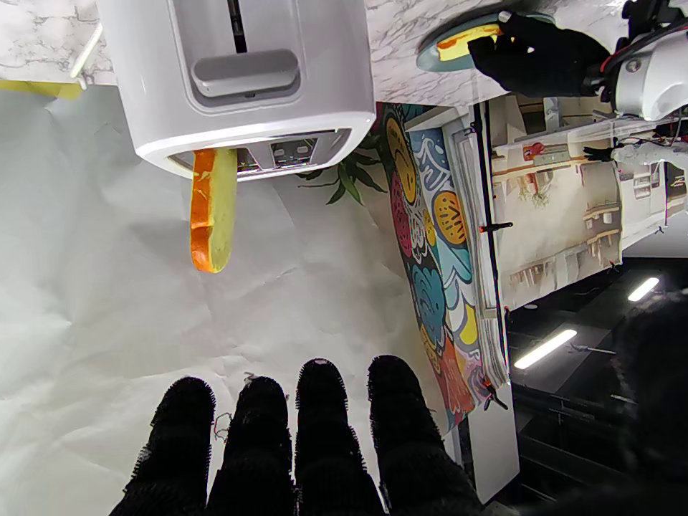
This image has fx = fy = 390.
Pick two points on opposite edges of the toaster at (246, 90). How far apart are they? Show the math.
Actual size: about 12.4 cm
Endpoints: (120, 90), (373, 90)
Apparent size = 373 - 120 = 253 px
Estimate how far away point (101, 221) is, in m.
0.798
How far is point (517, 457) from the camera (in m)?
2.505
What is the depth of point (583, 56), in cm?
39.4
